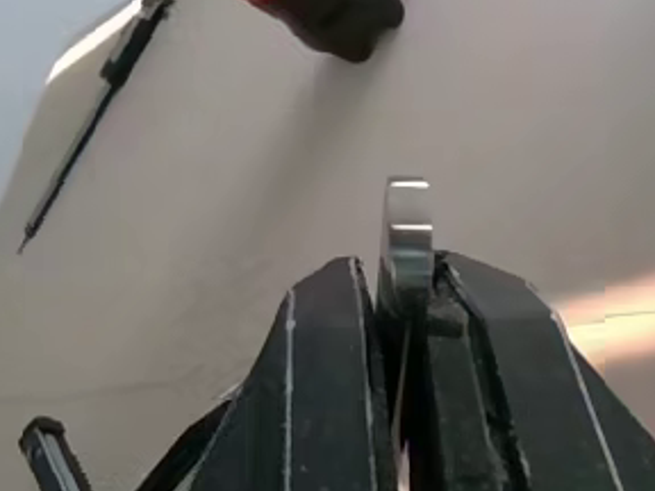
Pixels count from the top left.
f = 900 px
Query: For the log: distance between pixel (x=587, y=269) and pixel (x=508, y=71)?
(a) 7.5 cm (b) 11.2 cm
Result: (b)
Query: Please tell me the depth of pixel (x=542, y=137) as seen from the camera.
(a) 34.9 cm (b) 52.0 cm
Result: (a)
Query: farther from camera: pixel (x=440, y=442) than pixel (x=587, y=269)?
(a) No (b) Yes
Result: (a)
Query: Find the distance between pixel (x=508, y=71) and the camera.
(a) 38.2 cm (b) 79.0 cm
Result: (a)
